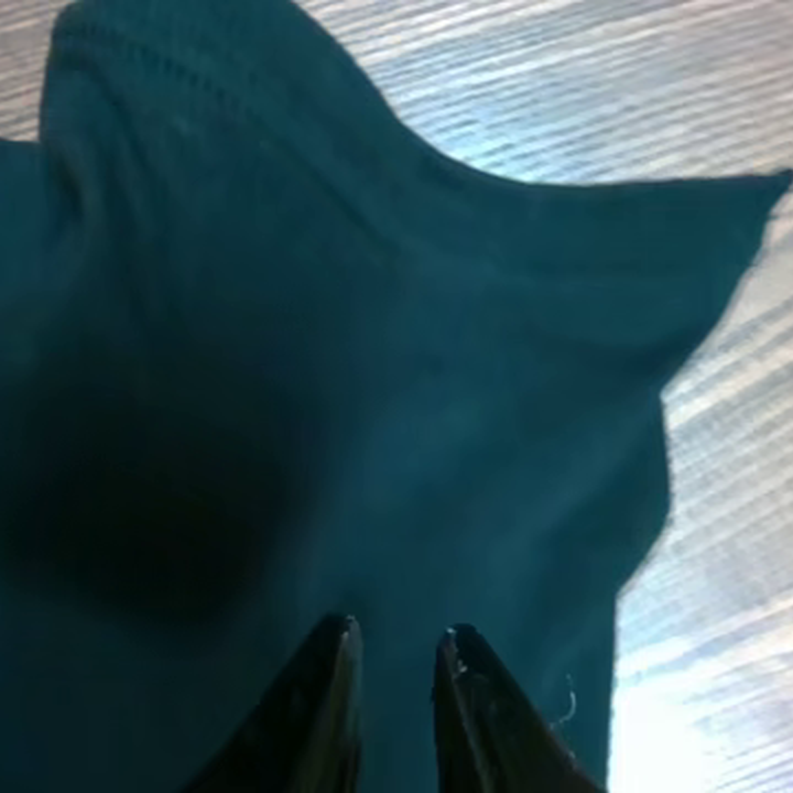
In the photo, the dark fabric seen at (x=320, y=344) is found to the left of the gripper.
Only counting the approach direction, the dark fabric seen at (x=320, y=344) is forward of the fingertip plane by 13 centimeters.
